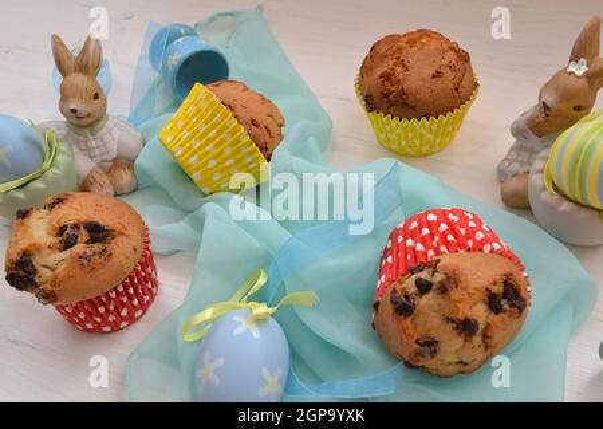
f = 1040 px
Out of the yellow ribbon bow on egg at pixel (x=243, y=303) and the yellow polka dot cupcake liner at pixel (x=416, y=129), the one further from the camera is the yellow polka dot cupcake liner.
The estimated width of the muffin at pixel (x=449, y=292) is 7.0 cm.
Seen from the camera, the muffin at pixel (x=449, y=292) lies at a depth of 46.2 cm.
